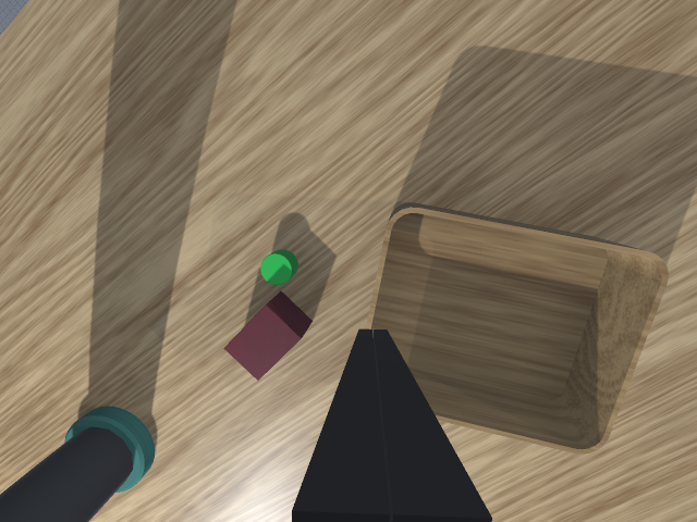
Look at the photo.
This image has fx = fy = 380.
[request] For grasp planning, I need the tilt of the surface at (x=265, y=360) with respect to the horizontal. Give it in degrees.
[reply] 0
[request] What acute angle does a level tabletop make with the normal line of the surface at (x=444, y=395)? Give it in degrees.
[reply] 0
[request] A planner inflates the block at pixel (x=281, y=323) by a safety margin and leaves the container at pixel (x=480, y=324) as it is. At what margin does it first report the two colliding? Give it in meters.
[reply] 0.050
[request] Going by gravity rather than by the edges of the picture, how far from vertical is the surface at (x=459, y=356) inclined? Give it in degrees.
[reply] 90
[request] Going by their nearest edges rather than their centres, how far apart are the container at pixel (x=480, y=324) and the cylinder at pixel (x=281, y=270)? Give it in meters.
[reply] 0.071
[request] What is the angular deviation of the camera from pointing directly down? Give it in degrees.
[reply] 14
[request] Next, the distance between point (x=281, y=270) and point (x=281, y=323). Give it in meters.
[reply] 0.045
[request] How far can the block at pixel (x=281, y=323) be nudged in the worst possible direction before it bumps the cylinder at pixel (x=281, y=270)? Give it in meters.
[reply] 0.011
